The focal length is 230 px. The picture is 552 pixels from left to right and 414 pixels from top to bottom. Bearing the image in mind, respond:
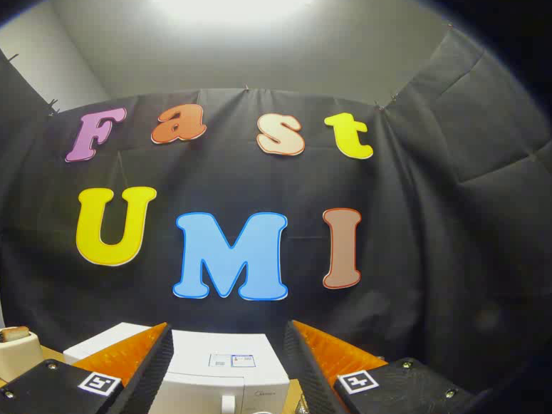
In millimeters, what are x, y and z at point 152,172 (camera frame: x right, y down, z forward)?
(-408, -147, 701)

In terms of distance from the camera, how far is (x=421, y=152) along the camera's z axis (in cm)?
82.1

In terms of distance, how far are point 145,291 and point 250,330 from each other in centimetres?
33.4

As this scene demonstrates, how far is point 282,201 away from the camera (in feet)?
2.38

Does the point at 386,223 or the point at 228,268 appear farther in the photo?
the point at 386,223

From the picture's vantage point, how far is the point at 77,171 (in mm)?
644

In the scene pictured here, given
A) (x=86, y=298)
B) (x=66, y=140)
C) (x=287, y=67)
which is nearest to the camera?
(x=86, y=298)

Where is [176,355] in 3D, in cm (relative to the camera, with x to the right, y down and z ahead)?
(-17.7, 32.1, 32.6)

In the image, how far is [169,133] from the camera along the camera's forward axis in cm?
77.7

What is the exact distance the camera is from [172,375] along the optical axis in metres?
0.24

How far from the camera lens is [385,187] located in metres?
0.83

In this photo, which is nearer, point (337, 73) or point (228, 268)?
point (228, 268)

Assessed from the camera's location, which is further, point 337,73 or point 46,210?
point 337,73

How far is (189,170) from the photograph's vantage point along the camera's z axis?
720 mm

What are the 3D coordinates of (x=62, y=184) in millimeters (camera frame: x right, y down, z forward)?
(-789, -132, 605)

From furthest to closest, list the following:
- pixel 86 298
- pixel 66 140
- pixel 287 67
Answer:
pixel 287 67 > pixel 66 140 > pixel 86 298

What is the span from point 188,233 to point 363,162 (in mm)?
706

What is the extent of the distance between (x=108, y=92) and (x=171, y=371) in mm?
2601

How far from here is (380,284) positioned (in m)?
0.69

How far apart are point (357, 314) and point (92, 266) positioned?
2.870 feet

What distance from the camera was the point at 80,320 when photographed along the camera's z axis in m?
0.47

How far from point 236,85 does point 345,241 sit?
1.87 m

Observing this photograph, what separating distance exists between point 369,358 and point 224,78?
2246 mm
